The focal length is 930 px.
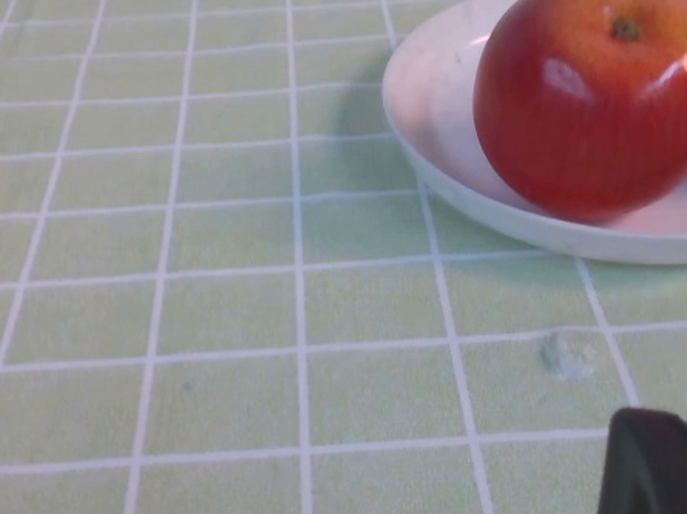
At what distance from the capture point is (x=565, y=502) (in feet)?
0.817

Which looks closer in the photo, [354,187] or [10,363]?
[10,363]

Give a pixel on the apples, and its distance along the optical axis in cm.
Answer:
[601,90], 28.2 cm

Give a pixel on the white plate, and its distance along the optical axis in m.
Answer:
[439,101], 0.398 m

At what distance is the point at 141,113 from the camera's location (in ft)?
1.332

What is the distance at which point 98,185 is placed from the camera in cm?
36.7

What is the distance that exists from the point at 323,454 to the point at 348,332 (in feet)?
0.161

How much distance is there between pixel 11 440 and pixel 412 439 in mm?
117

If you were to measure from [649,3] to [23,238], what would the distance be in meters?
0.228

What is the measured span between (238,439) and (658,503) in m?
0.194

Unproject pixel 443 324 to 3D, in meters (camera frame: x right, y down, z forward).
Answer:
(0.032, 0.022, 0.301)

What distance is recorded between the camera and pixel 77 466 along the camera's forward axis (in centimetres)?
26.4

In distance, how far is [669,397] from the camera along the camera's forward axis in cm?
27.5

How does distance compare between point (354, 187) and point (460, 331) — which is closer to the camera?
point (460, 331)

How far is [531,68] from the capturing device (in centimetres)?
29.2

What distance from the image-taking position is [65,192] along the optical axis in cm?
36.5

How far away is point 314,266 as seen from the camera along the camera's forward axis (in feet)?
1.069

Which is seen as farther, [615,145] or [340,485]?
[615,145]

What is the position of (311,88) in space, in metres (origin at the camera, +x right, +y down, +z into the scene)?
(-0.014, -0.075, 0.416)
